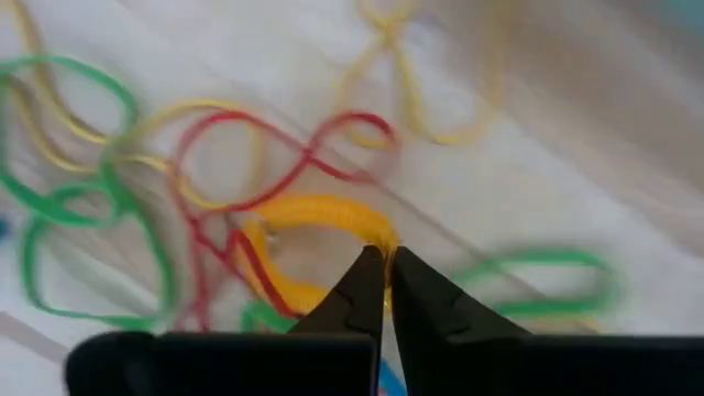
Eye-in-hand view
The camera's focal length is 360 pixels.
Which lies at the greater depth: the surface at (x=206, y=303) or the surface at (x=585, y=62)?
The surface at (x=206, y=303).
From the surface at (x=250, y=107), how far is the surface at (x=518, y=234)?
10.7 cm.
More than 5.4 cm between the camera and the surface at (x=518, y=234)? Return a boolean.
True
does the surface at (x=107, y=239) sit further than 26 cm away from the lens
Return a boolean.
False
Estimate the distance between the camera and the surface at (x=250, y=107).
12.4 cm.
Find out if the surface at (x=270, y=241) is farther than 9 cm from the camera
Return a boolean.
True
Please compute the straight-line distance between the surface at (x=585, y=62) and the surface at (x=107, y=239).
18.3 cm.
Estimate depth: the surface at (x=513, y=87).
12.0 cm.
